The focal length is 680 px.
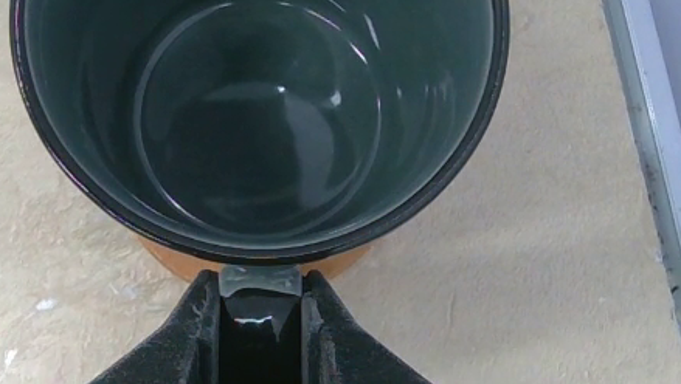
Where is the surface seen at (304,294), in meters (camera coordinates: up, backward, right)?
(-0.019, -0.125, -0.007)

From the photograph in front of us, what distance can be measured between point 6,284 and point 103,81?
0.09 metres

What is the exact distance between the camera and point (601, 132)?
23.4 centimetres

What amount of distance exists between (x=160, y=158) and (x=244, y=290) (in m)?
0.06

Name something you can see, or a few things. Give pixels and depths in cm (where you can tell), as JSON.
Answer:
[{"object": "dark grey-green cup", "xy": [258, 36], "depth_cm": 18.4}, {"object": "brown coaster", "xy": [177, 256]}, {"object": "metal strip", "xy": [653, 144], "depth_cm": 24.4}]

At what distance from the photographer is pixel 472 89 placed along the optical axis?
0.419ft

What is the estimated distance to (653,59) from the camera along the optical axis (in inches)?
9.94

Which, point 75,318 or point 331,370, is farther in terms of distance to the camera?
point 75,318

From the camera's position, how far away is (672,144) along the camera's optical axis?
247 mm

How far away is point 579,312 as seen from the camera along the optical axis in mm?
221

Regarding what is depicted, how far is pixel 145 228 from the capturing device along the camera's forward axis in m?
0.11

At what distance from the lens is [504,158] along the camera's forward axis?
0.749 ft

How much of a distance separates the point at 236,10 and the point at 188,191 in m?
0.05

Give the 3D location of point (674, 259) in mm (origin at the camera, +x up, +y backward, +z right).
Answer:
(-22, -232, 109)

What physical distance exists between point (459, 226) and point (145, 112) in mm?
107

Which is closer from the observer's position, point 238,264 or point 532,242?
point 238,264

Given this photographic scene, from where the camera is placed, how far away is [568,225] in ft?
0.74
